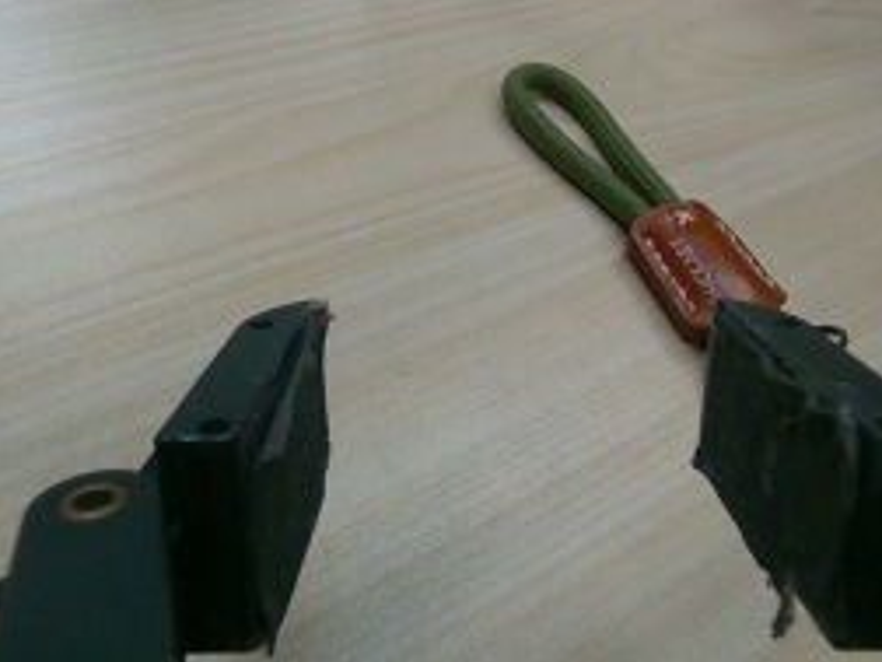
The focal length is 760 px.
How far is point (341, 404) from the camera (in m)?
0.144
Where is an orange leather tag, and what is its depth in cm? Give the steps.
Position in the image: (698, 264)
Endpoints: (655, 295), (741, 241)
Span in pixels = √((741 − 655)² + (295 − 241)²) = 102 px
Actual span ≈ 2.4 cm
Distance from the camera = focal length × actual span ÷ span in pixels = 760 × 2.4 ÷ 102 = 17.9 cm
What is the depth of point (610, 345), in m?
0.165
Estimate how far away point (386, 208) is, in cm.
18.0
